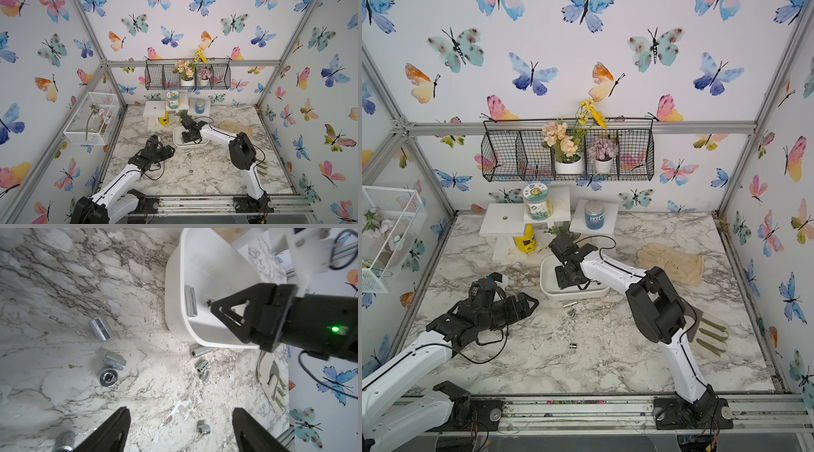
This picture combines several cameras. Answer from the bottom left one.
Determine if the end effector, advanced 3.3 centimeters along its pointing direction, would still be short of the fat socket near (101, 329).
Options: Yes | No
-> Yes
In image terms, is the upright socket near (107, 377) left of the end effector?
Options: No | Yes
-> Yes
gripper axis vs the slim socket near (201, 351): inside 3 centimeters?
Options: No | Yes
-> No
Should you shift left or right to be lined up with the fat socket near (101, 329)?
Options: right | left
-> left
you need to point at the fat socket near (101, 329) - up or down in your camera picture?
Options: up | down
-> up
